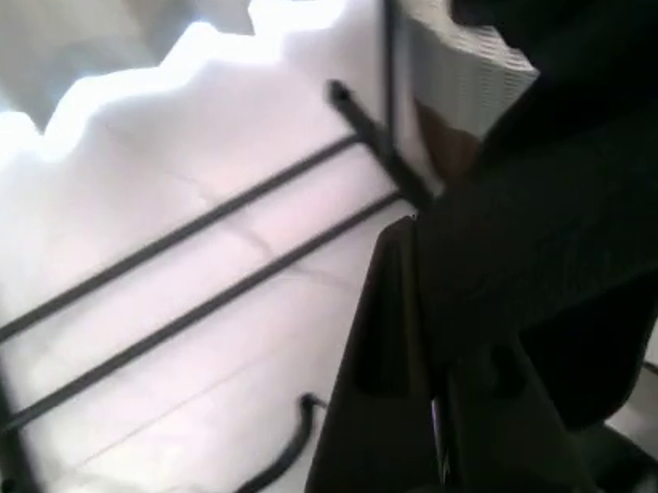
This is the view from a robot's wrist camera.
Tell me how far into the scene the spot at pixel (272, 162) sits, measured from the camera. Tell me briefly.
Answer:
93.0 centimetres or so.
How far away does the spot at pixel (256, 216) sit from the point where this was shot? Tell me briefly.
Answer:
Roughly 88.4 centimetres.
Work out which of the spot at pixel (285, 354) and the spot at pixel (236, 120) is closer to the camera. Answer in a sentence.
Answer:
The spot at pixel (285, 354) is nearer.
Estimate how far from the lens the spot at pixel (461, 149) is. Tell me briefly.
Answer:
Looks like 74.4 centimetres.
